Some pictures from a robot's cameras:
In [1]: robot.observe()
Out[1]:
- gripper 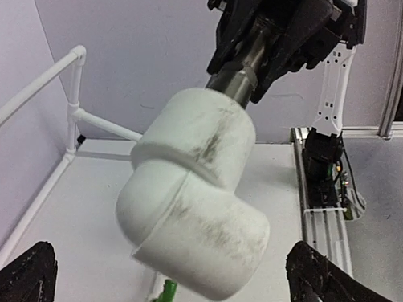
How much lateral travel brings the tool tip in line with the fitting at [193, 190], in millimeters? right: 5
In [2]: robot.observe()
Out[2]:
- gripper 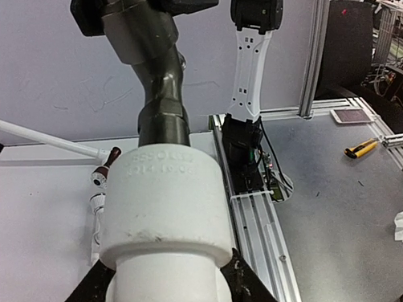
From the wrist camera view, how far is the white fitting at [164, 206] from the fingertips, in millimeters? 39
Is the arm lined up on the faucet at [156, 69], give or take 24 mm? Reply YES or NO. NO
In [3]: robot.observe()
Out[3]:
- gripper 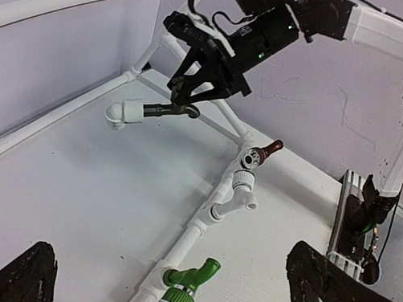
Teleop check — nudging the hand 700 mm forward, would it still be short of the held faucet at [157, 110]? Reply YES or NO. NO
